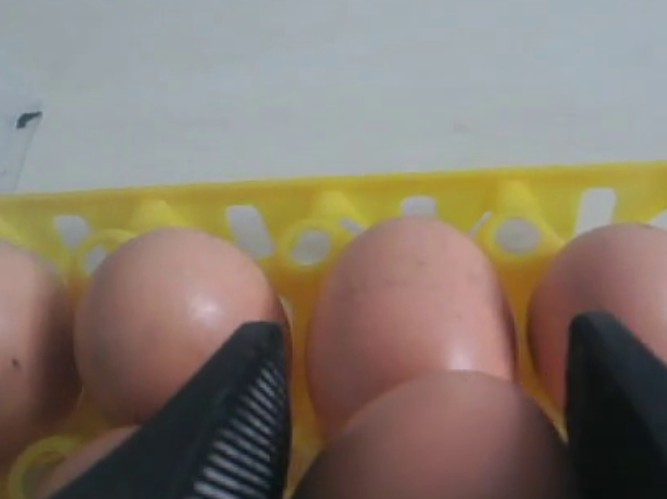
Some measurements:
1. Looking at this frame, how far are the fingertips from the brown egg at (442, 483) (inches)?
1.2 in
